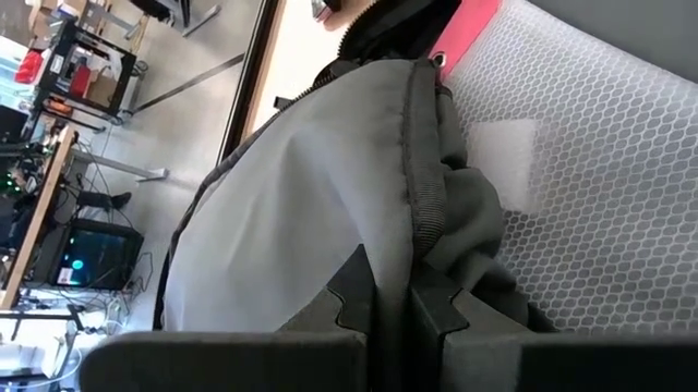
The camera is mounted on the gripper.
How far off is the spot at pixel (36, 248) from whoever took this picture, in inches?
100.6in

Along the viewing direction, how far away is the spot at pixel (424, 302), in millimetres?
70mm

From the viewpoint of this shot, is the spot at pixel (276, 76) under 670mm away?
yes

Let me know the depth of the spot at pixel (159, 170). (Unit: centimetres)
322.3cm

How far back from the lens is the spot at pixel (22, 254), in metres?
2.384m

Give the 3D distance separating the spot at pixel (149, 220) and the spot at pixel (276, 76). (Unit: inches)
121.0in

